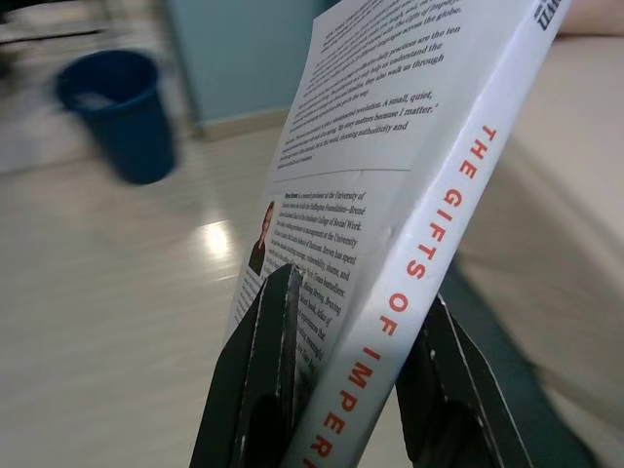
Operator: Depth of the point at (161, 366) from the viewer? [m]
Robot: 0.802 meters.
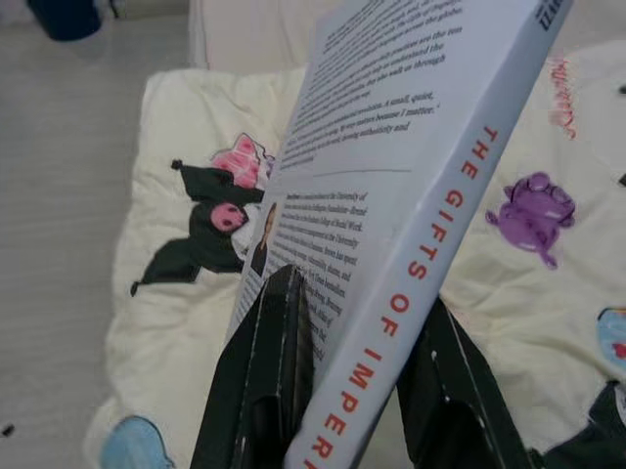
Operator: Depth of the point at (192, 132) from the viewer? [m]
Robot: 0.538 meters.
